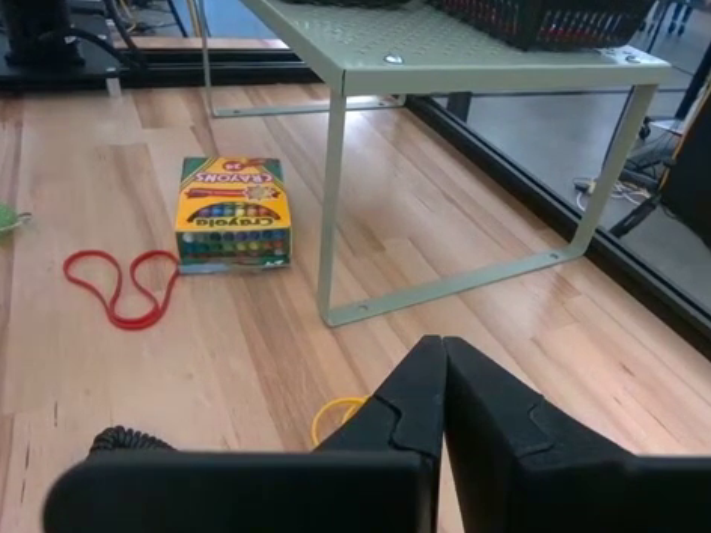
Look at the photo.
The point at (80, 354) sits 270 mm from the camera.
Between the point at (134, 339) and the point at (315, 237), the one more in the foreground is the point at (134, 339).
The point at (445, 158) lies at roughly 502 mm from the camera.
